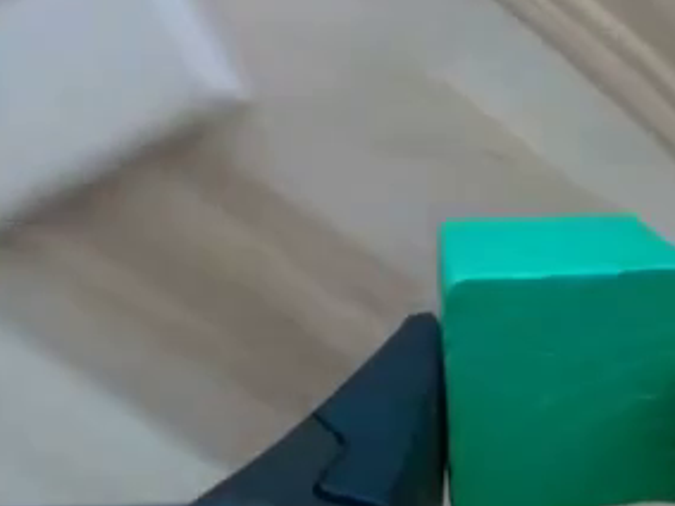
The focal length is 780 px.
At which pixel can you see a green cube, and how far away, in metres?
(571, 380), 0.085 metres

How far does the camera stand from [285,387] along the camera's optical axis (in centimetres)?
16.8

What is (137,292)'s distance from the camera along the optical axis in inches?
6.56

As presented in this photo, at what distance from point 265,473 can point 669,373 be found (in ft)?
0.15

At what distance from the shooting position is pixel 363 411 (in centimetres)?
7.8

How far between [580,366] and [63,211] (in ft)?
0.38

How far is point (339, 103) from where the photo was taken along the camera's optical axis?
0.15 meters

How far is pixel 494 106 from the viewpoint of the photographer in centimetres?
15.0

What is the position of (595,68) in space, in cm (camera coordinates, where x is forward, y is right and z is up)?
(14.6, 5.1, 3.7)

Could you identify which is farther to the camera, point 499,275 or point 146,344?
point 146,344

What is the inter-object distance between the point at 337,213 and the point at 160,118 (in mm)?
39

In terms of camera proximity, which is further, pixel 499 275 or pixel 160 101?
pixel 160 101

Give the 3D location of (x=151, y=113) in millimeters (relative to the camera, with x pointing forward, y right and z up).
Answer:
(158, -35, 27)

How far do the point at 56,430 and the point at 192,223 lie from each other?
0.05 metres

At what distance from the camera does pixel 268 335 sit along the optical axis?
6.51 inches

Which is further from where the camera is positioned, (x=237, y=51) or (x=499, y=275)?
(x=237, y=51)

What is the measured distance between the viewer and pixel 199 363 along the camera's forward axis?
16.8 cm

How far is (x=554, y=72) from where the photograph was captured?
5.81 inches
